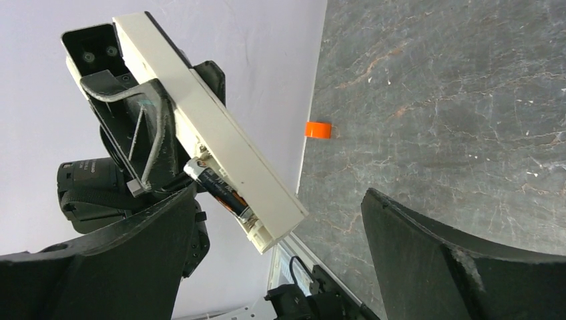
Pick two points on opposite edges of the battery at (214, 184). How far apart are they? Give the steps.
Real span ~ 4.2 cm
Edge pixels: (189, 161), (249, 217)
Span in the image = sqrt((249 - 189)**2 + (217 - 161)**2) = 82 px
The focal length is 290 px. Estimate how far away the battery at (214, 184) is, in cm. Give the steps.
Depth = focal length * real span / span in the image = 290 * 4.2 / 82 = 14.9 cm
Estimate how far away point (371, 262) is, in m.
0.490
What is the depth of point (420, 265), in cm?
8.7
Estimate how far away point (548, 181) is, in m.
0.280
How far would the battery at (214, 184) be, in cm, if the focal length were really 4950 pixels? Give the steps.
Depth = focal length * real span / span in the image = 4950 * 4.2 / 82 = 253.5 cm
